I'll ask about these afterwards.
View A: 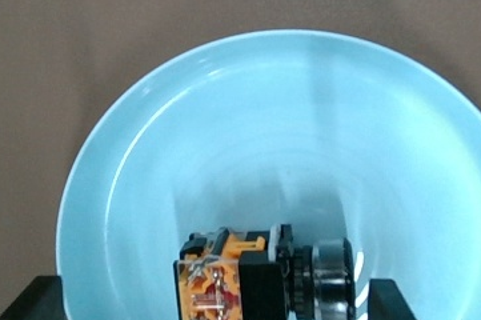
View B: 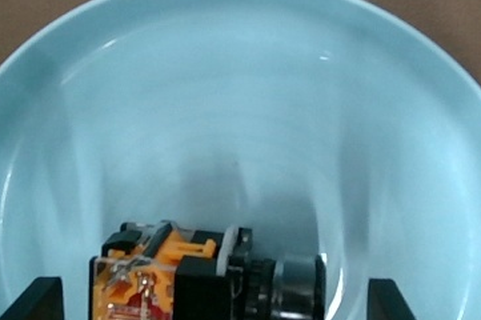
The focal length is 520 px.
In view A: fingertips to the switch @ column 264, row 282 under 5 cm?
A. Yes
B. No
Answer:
A
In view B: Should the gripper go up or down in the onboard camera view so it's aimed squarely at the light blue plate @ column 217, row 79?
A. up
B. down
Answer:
A
